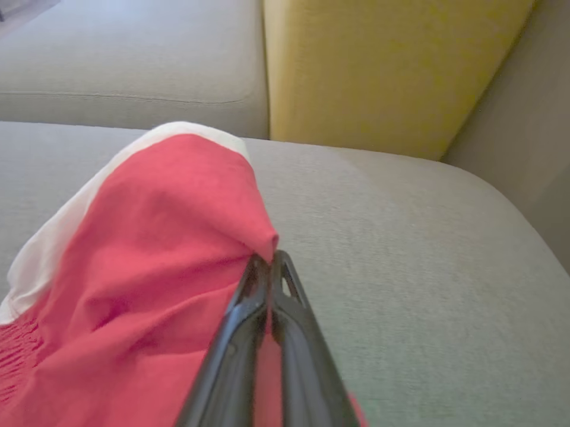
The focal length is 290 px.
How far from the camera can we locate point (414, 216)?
29.7 cm

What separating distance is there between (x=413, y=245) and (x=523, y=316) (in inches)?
3.83

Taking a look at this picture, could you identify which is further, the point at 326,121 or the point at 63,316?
the point at 326,121

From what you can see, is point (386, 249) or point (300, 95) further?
point (300, 95)

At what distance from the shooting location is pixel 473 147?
19.30 inches

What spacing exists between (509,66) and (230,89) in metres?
0.42

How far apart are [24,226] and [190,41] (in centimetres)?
53.6

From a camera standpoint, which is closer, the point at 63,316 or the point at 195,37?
the point at 63,316

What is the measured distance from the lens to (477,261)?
0.27 m

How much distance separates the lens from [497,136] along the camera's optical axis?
448mm

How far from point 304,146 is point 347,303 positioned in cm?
22.1

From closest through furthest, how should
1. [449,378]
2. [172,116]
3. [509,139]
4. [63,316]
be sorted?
[63,316] < [449,378] < [509,139] < [172,116]

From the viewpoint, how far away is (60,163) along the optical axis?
0.885 feet

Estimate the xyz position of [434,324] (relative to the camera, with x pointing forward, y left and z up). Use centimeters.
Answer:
(21.1, -10.8, -8.0)

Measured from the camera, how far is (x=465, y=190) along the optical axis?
0.37m

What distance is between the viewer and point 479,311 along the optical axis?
226 millimetres

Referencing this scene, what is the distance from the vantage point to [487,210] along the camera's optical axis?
0.34 meters

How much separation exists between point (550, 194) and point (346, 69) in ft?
1.00

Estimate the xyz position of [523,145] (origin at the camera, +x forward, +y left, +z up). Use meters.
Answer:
(0.407, -0.317, 0.090)

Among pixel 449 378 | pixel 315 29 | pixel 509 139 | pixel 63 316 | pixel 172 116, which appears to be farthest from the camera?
pixel 172 116

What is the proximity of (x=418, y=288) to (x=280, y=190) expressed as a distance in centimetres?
14.8

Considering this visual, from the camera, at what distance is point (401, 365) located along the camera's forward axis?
185 mm

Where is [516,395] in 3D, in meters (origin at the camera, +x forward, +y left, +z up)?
(0.183, -0.150, -0.117)
